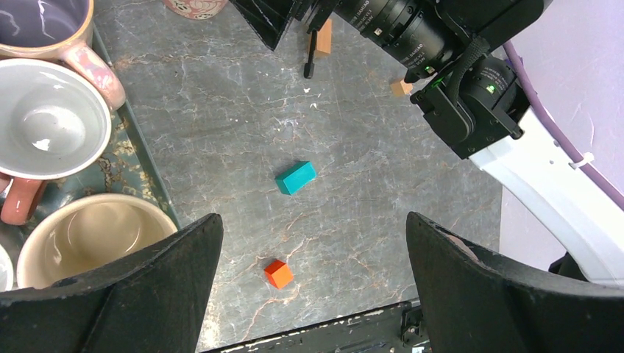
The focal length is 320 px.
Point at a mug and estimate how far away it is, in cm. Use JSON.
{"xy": [46, 27], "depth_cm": 27.7}
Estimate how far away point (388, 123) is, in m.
0.561
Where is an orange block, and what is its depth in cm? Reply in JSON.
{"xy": [278, 272], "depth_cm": 42.0}
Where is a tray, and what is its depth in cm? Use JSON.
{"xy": [122, 173], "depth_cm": 33.2}
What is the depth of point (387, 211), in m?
0.566
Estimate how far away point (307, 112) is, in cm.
46.5
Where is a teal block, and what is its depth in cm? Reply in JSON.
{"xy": [291, 180], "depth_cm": 42.6}
